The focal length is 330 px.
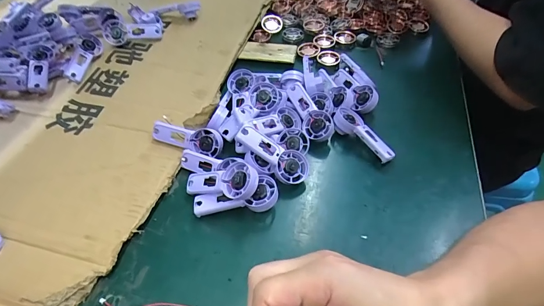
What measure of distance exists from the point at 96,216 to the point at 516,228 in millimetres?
410

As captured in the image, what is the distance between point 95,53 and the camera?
538mm

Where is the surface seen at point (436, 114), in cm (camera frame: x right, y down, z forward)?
(24.3, -5.6, 48.3)

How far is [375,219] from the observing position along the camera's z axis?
0.37 m

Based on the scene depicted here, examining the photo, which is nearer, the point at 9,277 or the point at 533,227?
the point at 533,227

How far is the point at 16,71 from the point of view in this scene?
491 millimetres

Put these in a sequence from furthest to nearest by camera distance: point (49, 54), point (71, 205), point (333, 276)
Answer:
point (49, 54)
point (71, 205)
point (333, 276)

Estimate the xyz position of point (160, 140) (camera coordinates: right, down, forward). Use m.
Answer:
(-0.144, -0.016, 0.424)

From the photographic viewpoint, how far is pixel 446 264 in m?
0.24

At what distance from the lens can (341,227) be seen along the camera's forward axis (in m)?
0.36

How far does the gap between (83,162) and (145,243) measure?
14.6cm

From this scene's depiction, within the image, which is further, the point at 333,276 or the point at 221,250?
the point at 221,250

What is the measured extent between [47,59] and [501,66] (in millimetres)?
660

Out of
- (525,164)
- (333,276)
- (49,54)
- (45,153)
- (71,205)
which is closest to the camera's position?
(333,276)

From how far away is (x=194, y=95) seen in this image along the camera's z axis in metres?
0.48

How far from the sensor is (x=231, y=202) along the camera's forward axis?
0.35 metres

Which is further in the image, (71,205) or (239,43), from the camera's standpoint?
(239,43)

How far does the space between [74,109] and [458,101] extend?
569 mm

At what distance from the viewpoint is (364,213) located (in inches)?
14.58

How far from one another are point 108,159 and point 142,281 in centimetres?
16.8

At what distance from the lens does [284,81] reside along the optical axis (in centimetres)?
48.4

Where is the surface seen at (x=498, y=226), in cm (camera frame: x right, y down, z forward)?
(19.6, 6.4, 28.4)

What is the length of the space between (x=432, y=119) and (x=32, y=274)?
0.52 metres
